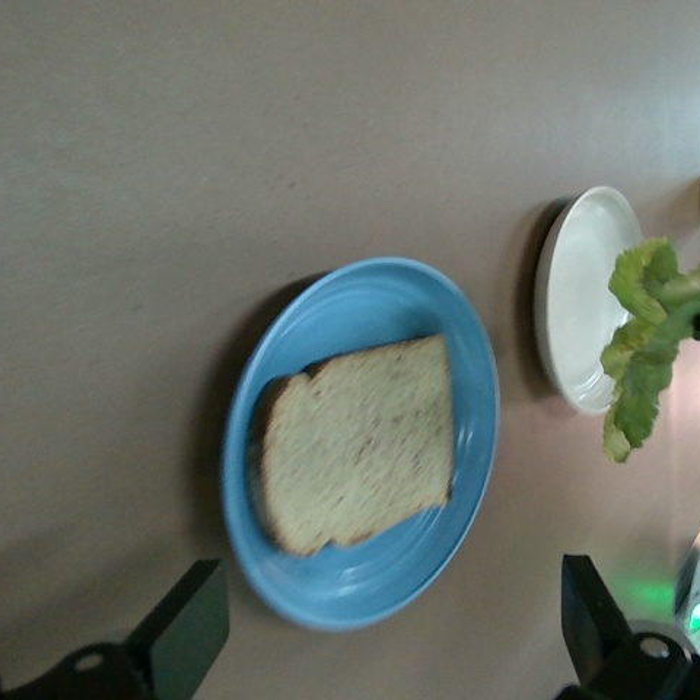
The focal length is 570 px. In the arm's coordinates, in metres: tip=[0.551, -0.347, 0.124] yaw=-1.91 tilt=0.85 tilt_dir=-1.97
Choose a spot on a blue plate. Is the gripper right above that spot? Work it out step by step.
Blue plate: pixel (381, 299)
Where the gripper would land: (183, 472)
Gap right in the picture ~ 0.119 m
Gap up in the picture ~ 0.074 m
Picture right, in the arm's axes = (cos(yaw), sin(yaw)) = (cos(-1.91), sin(-1.91)) = (-0.333, -0.943)
Picture up, in the arm's axes = (-sin(yaw), cos(yaw)) = (0.943, -0.333)
Move = gap right * picture right + gap up * picture up = 0.119 * (-0.333, -0.943) + 0.074 * (0.943, -0.333) = (0.030, -0.137) m
Target = tip + move = (0.551, -0.347) + (0.030, -0.137) = (0.581, -0.484) m
Distance to move = sqrt(0.030**2 + (-0.137)**2) = 0.140 m
Lined up (within 0.02 m)? 0.140 >= 0.02, so no
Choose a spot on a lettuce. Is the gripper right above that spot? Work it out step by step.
Lettuce: pixel (664, 298)
Where the gripper would land: (183, 472)
Gap right in the picture ~ 0.274 m
Gap up in the picture ~ 0.070 m
Picture right, in the arm's axes = (cos(yaw), sin(yaw)) = (cos(-1.91), sin(-1.91)) = (-0.333, -0.943)
Picture up, in the arm's axes = (-sin(yaw), cos(yaw)) = (0.943, -0.333)
Move = gap right * picture right + gap up * picture up = 0.274 * (-0.333, -0.943) + 0.070 * (0.943, -0.333) = (-0.025, -0.282) m
Target = tip + move = (0.551, -0.347) + (-0.025, -0.282) = (0.526, -0.629) m
Distance to move = sqrt((-0.025)**2 + (-0.282)**2) = 0.283 m
Lined up (within 0.02 m)? 0.283 >= 0.02, so no
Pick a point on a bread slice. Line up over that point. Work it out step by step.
Bread slice: pixel (352, 433)
Where the gripper would land: (183, 472)
Gap right in the picture ~ 0.084 m
Gap up in the picture ~ 0.003 m
Picture right, in the arm's axes = (cos(yaw), sin(yaw)) = (cos(-1.91), sin(-1.91)) = (-0.333, -0.943)
Picture up, in the arm's axes = (-sin(yaw), cos(yaw)) = (0.943, -0.333)
Move = gap right * picture right + gap up * picture up = 0.084 * (-0.333, -0.943) + 0.003 * (0.943, -0.333) = (-0.025, -0.080) m
Target = tip + move = (0.551, -0.347) + (-0.025, -0.080) = (0.526, -0.427) m
Distance to move = sqrt((-0.025)**2 + (-0.080)**2) = 0.084 m
Lined up before moving (within 0.02 m)? 0.084 >= 0.02, so no
